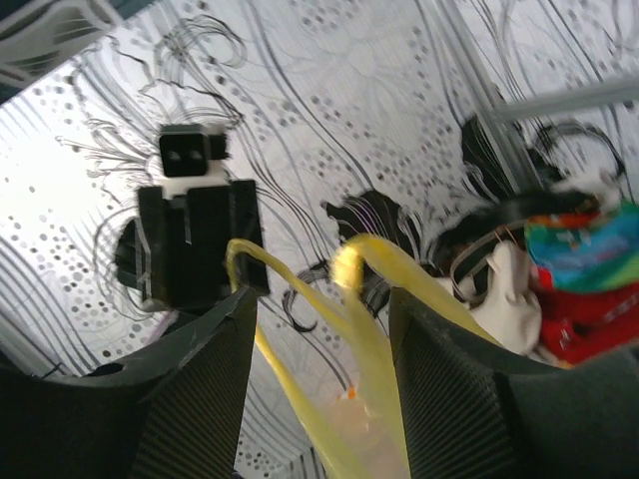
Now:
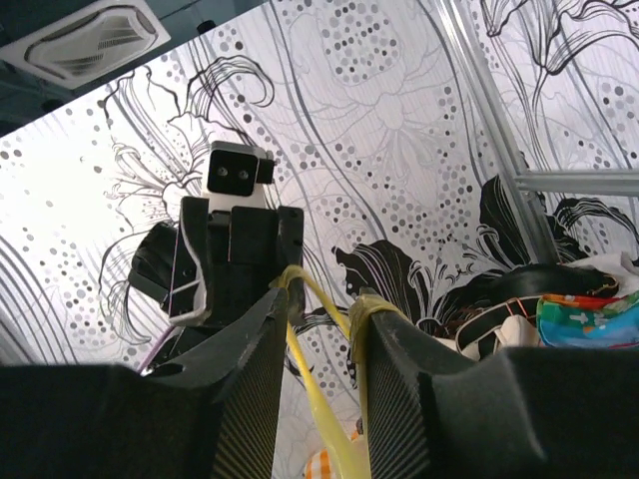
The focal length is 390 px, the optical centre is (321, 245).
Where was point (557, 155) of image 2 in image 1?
[530, 81]
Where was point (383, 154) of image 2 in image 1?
[360, 102]
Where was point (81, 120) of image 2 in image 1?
[51, 99]
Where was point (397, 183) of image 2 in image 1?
[378, 130]
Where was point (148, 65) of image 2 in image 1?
[110, 34]
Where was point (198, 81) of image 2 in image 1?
[165, 46]
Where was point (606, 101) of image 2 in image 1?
[572, 15]
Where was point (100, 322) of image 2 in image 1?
[101, 303]
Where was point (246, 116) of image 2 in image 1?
[219, 78]
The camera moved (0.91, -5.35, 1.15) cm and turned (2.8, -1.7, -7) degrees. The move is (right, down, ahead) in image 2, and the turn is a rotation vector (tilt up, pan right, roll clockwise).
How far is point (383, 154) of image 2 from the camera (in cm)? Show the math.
In image 1: (360, 102)
Lens distortion: small
With the camera's turn undone = (360, 102) rotated by (-2.8, 1.7, 7) degrees = (387, 129)
Disparity in y = 129 - 154 = -25 px
Pixels from centre = 129 - 245 = -116 px
Depth = (focal length × move down - pixels from centre × move ahead) / disparity = (390 × (-5.35) - (-116) × 1.15) / (-25) = (-2086.5 - (-133.4)) / (-25) = -1953.1 / (-25) = 78.1 cm
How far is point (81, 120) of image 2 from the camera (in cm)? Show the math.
In image 1: (51, 99)
Lens distortion: small
With the camera's turn undone = (51, 99) rotated by (-2.8, 1.7, 7) degrees = (90, 93)
Disparity in y = 93 - 120 = -27 px
Pixels from centre = 93 - 245 = -152 px
Depth = (focal length × move down - pixels from centre × move ahead) / disparity = (390 × (-5.35) - (-152) × 1.15) / (-27) = (-2086.5 - (-174.8)) / (-27) = -1911.7 / (-27) = 70.8 cm
